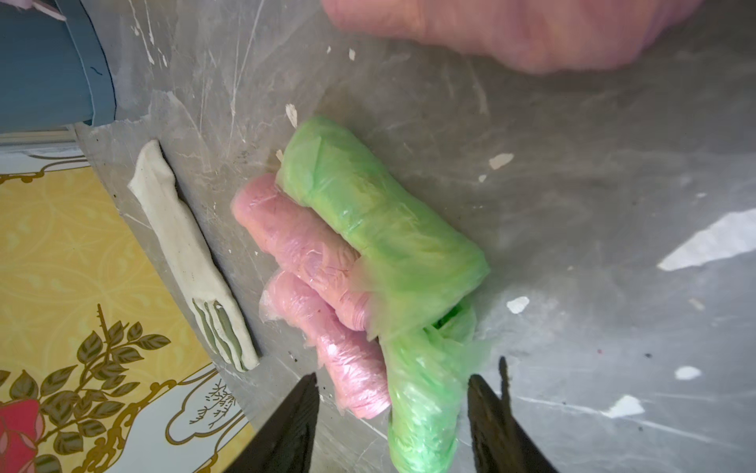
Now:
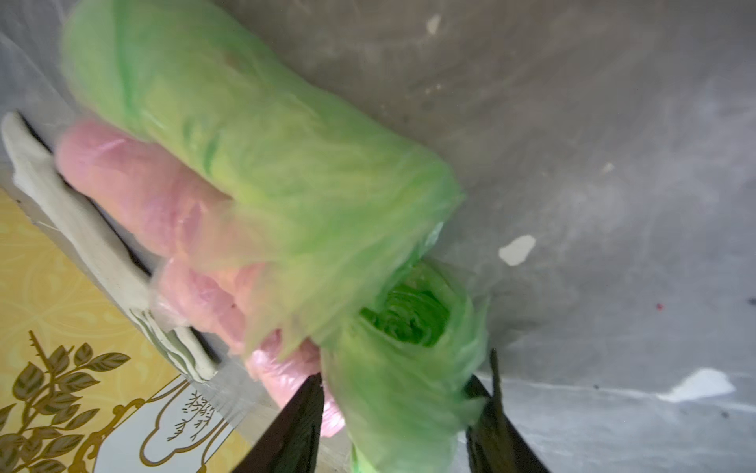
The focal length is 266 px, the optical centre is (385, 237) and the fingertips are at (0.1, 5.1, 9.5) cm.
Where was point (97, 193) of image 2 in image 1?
[252, 225]
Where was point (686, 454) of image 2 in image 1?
[621, 458]
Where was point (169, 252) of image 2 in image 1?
[294, 269]
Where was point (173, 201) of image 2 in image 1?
[304, 240]
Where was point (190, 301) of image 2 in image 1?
[289, 302]
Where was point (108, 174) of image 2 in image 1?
[265, 216]
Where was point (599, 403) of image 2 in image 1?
[565, 415]
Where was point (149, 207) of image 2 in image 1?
[290, 241]
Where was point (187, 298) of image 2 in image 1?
[287, 300]
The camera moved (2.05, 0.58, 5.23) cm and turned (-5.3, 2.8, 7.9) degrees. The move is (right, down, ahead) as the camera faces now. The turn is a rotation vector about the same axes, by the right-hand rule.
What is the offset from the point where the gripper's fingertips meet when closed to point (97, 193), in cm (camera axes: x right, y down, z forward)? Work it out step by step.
Same point in image 1: (252, 225)
Lens distortion: small
Corrected for the turn = (252, 225) rotated by (5.3, -2.8, -7.9) degrees = (232, 220)
Shift in x = 232 - 97 = 135 px
Pixels from centre = 232 - 385 = -153 px
Depth = (focal length * move right - pixels from centre * move ahead) / shift = (266 * 2.05 - (-153) * 5.23) / 135 = (545.3 - (-800.19)) / 135 = 1345.49 / 135 = 10.0 cm
Right of the camera = (x - centre x) * depth / focal length = (97 - 385) * 10.0 / 266 = -10.8 cm
Down from the camera = (y - centre y) * depth / focal length = (193 - 237) * 10.0 / 266 = -1.7 cm
Offset = (right, down, depth) - fingertips = (-10.8, -1.7, 10.0) - (0.1, 5.1, 9.5) = (-10.9, -6.8, 0.5) cm
If I closed now, would that point be between the fingertips? no
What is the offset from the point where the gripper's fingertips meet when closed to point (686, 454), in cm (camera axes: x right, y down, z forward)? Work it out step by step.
Same point in image 1: (621, 458)
Lens distortion: small
Corrected for the turn = (621, 458) rotated by (5.3, -2.8, -7.9) degrees = (609, 382)
Shift in x = 609 - 686 = -77 px
Pixels from centre = 609 - 385 = 224 px
Depth = (focal length * move right - pixels from centre * move ahead) / shift = (266 * 2.05 - 224 * 5.23) / (-77) = (545.3 - 1171.52) / (-77) = -626.22 / (-77) = 8.1 cm
Right of the camera: about 9.2 cm
Down from the camera: about 6.2 cm
Offset = (right, down, depth) - fingertips = (9.2, 6.2, 8.1) - (0.1, 5.1, 9.5) = (9.1, 1.1, -1.4) cm
If I closed now, would that point be between the fingertips? no
